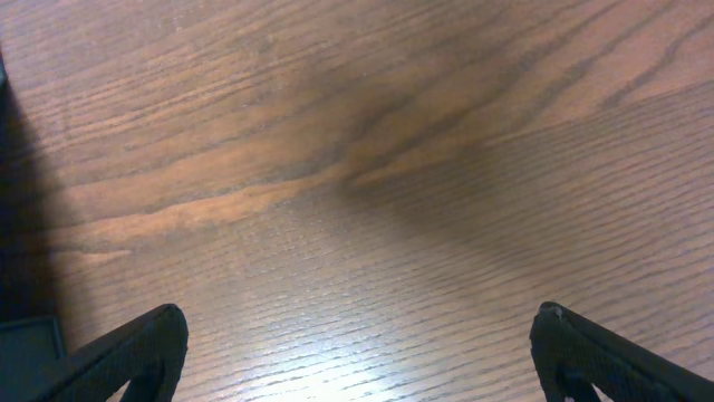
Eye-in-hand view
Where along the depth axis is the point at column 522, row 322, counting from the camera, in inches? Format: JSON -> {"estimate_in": 7.2}
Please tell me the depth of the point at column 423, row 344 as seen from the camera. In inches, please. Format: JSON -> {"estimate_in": 7.4}
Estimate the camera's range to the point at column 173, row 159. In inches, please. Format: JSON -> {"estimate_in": 8.7}
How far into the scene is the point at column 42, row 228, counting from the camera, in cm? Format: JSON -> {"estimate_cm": 22.6}
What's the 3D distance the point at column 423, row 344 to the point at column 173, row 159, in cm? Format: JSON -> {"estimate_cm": 18.1}
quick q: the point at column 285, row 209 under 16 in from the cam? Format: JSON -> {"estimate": true}
